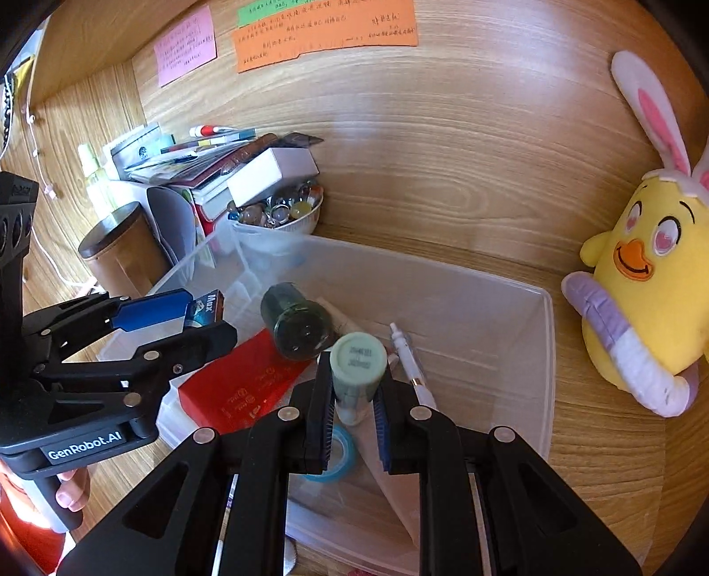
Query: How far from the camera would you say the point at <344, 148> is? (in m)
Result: I'd say 0.263 metres.
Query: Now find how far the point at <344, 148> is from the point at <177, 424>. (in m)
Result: Roughly 0.307 metres.
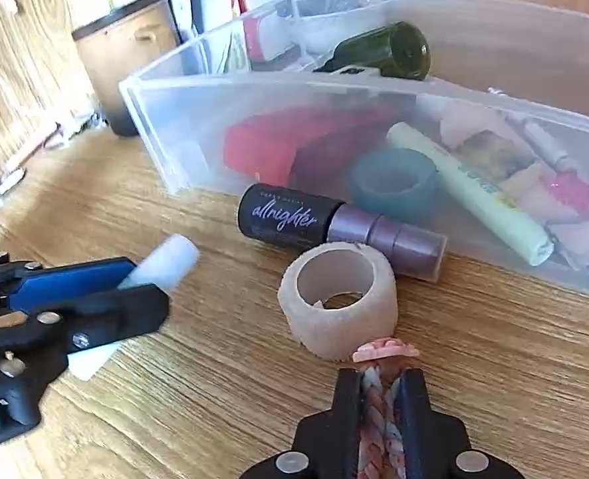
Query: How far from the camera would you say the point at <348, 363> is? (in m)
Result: I'd say 0.138 metres.
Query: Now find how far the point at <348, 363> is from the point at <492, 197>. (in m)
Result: Roughly 0.077 metres.
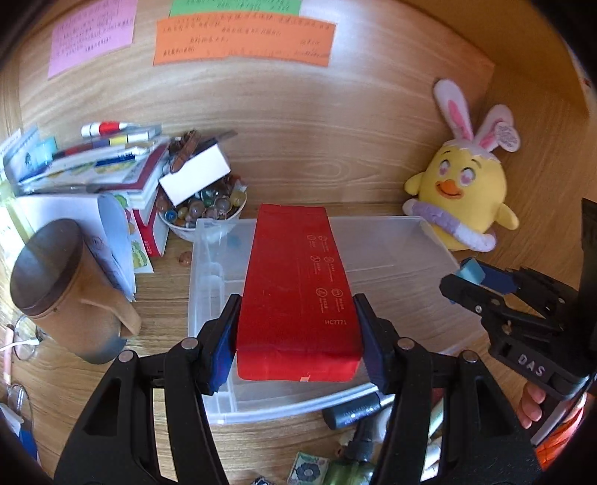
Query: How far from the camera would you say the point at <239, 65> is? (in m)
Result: I'd say 0.200 metres.
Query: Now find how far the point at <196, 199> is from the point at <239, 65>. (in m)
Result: Roughly 0.166 metres.
